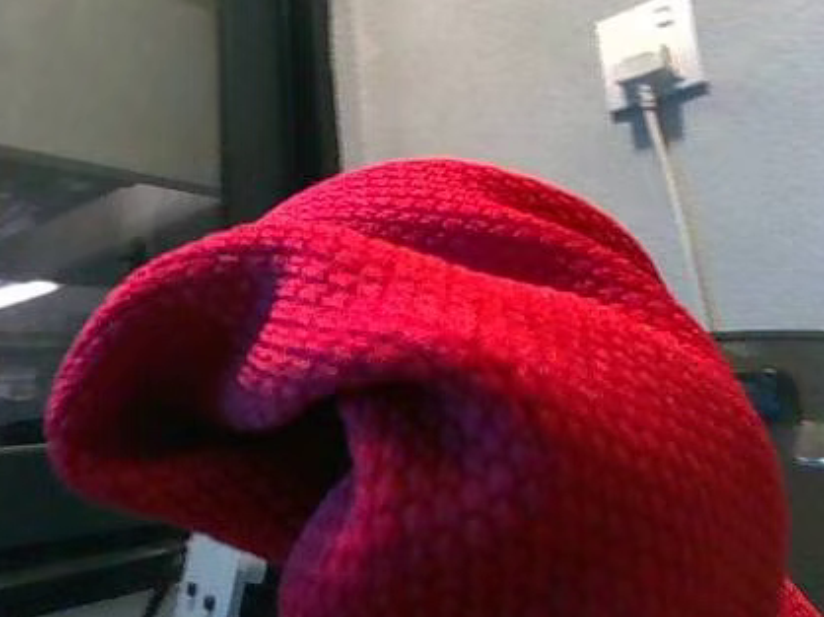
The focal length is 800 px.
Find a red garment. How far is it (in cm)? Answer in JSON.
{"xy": [474, 434], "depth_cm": 6.1}
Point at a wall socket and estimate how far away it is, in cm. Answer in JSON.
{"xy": [651, 52], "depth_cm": 64.7}
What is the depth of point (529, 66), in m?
0.730
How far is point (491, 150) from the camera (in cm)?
74.8
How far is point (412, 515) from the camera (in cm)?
6.2
